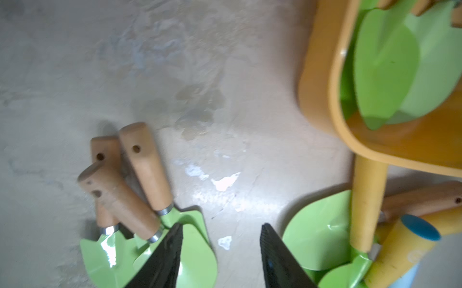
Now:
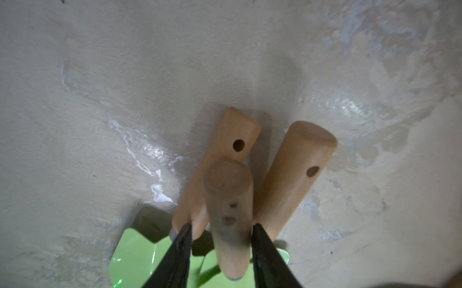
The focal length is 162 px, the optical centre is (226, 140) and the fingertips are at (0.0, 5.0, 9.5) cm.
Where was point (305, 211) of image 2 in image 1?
[193, 175]
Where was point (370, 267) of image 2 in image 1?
[275, 192]
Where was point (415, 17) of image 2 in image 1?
[170, 33]
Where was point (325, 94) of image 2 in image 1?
[151, 99]
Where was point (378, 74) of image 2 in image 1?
[174, 71]
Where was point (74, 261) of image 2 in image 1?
[71, 283]
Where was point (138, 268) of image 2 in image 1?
[105, 267]
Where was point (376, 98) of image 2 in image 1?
[183, 84]
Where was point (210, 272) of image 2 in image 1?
[145, 246]
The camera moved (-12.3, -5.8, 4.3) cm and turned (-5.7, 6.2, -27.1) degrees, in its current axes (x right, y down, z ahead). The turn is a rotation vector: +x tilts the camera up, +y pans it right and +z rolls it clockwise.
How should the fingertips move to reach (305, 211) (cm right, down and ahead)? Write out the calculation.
Match in image 1: (193, 175)
Lens distortion: small
Corrected for the turn = (193, 175) rotated by (5.7, -6.2, 27.1) degrees = (166, 137)
Shift in x = 166 - 305 = -139 px
Pixels from centre = 166 - 226 = -60 px
Depth = (focal length * move right - pixels from centre * move ahead) / shift = (162 * (-12.3) - (-60) * 4.3) / (-139) = (-1992.6 - (-258)) / (-139) = -1734.6 / (-139) = 12.5 cm
Right of the camera ~ 6.1 cm
Down from the camera ~ 5.1 cm
Offset = (right, down, depth) - fingertips = (6.1, 5.1, 12.5) - (0.0, 5.0, 9.5) = (6.1, 0.1, 3.0) cm
Between the fingers? no
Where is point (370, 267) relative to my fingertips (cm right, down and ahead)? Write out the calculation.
Match in image 1: (275, 192)
Lens distortion: small
Corrected for the turn = (275, 192) rotated by (5.7, -6.2, 27.1) degrees = (232, 186)
Shift in x = 232 - 370 = -138 px
Pixels from centre = 232 - 226 = 6 px
Depth = (focal length * move right - pixels from centre * move ahead) / shift = (162 * (-12.3) - 6 * 4.3) / (-138) = (-1992.6 - 25.8) / (-138) = -2018.4 / (-138) = 14.6 cm
Right of the camera ~ 13.0 cm
Down from the camera ~ 10.8 cm
Offset = (right, down, depth) - fingertips = (13.0, 10.8, 14.6) - (0.0, 5.0, 9.5) = (13.0, 5.8, 5.1) cm
Between the fingers? no
